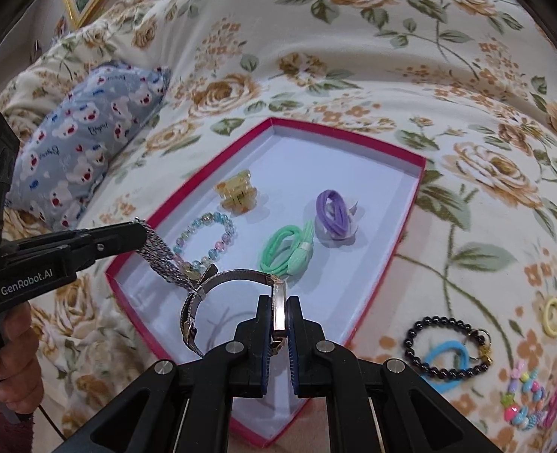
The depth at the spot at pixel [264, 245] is 20 cm.
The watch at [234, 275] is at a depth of 14 cm.
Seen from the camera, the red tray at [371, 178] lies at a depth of 23 cm.
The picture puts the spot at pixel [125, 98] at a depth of 46 cm.
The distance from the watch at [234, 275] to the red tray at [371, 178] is 17 cm.
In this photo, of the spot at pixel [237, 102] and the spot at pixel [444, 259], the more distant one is the spot at pixel [237, 102].
